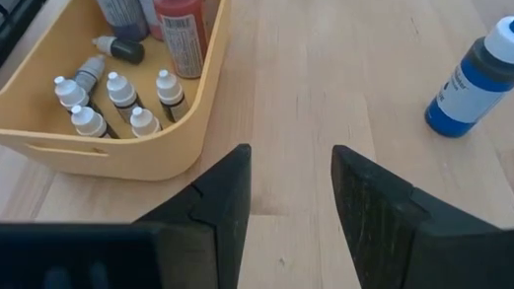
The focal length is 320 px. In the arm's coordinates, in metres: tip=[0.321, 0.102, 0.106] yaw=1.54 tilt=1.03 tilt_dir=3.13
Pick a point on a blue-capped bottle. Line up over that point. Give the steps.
Blue-capped bottle: pixel (486, 67)
Where the gripper would land: (285, 254)
Error right in the picture ≈ 0.122 m
Error up in the picture ≈ 0.089 m
Picture right, in the arm's axes = (cos(yaw), sin(yaw)) = (cos(1.54), sin(1.54)) = (0.031, 1.000)
Picture up, in the arm's axes = (-sin(yaw), cos(yaw)) = (-1.000, 0.031)
Move = error right · picture right + error up · picture up = 0.122 · (0.031, 1.000) + 0.089 · (-1.000, 0.031) = (-0.085, 0.125) m
New position = tip + move = (0.321, 0.102) + (-0.085, 0.125) = (0.236, 0.227) m
Length of the move = √((-0.085)² + 0.125²) = 0.151 m
Lined up before moving (within 0.02 m)? 0.151 ≥ 0.02, so no
